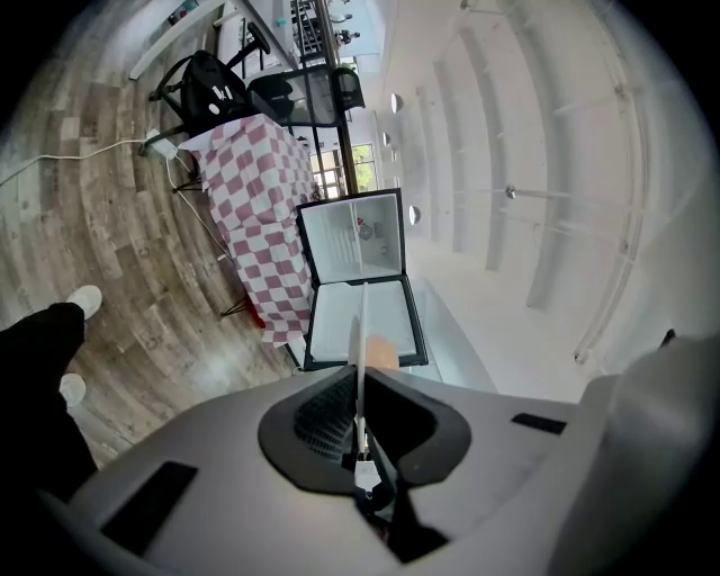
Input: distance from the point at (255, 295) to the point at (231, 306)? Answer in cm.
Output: 52.9
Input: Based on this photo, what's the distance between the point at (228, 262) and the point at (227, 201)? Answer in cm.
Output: 70.3
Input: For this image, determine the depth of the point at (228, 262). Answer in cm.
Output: 111.0
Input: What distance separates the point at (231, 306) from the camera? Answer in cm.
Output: 109.3
